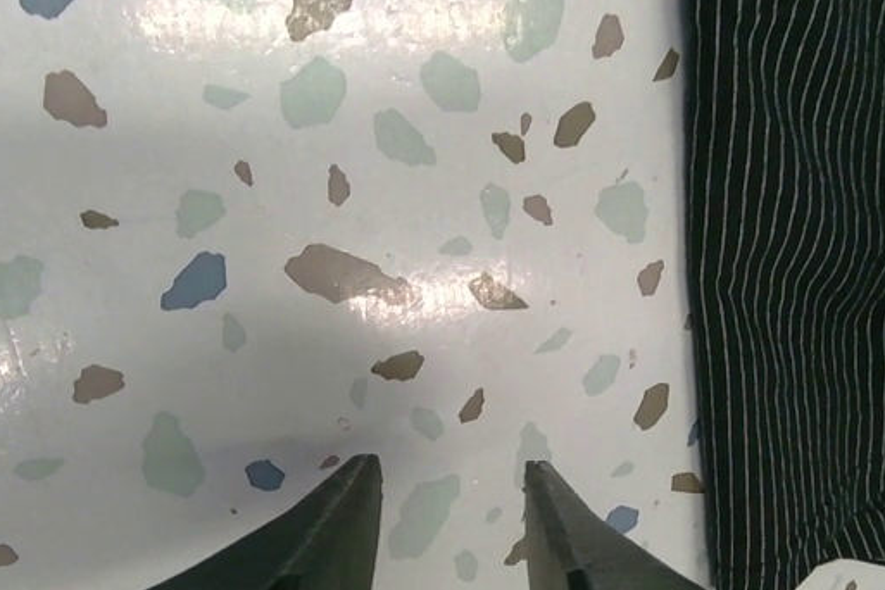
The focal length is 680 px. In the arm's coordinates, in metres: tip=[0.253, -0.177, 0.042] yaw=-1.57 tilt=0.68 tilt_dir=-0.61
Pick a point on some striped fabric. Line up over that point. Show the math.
Striped fabric: at (825, 437)
Going straight down, the gripper lands at: (404, 422)
Error right in the image ≈ 0.151 m
Error up in the image ≈ -0.027 m
Image right, in the arm's axes = (cos(yaw), sin(yaw)) = (cos(-1.57), sin(-1.57)) = (0.001, -1.000)
Image up, in the arm's axes = (-sin(yaw), cos(yaw)) = (1.000, 0.001)
Move = error right × image right + error up × image up = 0.151 × (0.001, -1.000) + (-0.027) × (1.000, 0.001) = (-0.027, -0.151) m
New position = tip + move = (0.253, -0.177) + (-0.027, -0.151) = (0.226, -0.328) m
Distance to move = √((-0.027)² + (-0.151)²) = 0.153 m
Lined up already (within 0.02 m)? 0.153 ≥ 0.02, so no
